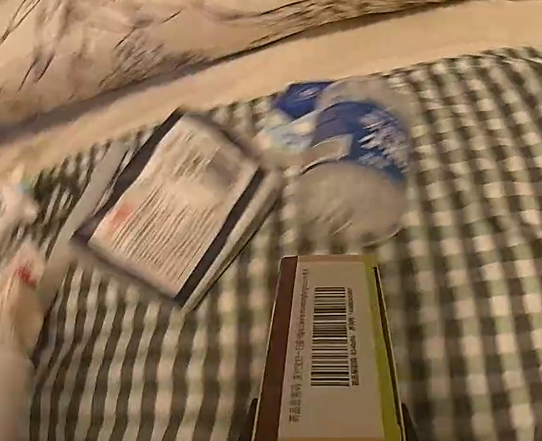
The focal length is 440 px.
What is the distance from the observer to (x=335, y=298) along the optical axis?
0.119 metres

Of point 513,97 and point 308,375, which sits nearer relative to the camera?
point 308,375

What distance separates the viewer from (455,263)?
22.2cm

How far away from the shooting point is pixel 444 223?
0.782 feet

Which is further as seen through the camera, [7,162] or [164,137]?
[7,162]

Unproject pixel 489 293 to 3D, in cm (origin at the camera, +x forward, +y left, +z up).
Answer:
(20.5, -11.2, -3.5)

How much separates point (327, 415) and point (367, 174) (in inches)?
5.81

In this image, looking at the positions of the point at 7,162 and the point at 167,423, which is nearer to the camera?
the point at 167,423

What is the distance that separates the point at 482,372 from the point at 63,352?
0.265m

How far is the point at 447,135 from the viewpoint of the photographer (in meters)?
0.274

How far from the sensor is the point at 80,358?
26.5 centimetres

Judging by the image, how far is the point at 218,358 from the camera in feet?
0.769

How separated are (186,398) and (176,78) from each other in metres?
0.342

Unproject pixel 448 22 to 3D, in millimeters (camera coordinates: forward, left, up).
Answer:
(372, -161, 199)

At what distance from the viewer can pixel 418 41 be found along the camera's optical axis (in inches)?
14.33

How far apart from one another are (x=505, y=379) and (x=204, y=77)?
383mm

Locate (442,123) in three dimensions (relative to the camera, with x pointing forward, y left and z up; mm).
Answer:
(282, -115, 70)

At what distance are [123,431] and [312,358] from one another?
17.8cm

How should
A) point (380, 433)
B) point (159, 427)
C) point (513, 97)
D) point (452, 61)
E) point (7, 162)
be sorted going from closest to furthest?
point (380, 433) < point (159, 427) < point (513, 97) < point (452, 61) < point (7, 162)

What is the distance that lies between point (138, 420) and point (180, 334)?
57 mm

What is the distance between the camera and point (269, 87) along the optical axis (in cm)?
38.1

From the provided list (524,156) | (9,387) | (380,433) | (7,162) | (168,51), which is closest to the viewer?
(380,433)

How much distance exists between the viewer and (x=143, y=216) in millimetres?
252
